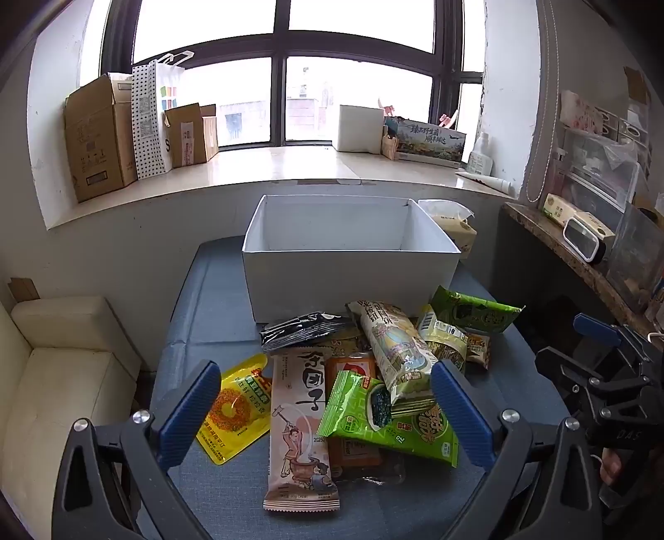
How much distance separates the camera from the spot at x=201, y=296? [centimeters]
39.6 cm.
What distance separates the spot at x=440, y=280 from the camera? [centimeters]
34.1 cm.
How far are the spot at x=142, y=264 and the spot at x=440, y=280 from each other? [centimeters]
67.4 cm.
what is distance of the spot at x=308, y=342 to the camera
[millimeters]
298 mm.
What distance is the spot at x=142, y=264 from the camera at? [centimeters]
53.6 cm.
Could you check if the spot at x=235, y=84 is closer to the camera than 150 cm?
Yep.
